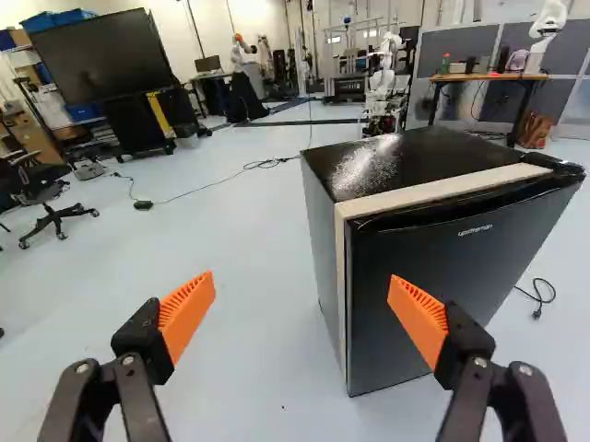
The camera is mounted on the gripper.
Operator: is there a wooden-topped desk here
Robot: Yes.
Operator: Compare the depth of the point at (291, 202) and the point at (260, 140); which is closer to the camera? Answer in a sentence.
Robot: Pretty sure it's the point at (291, 202).
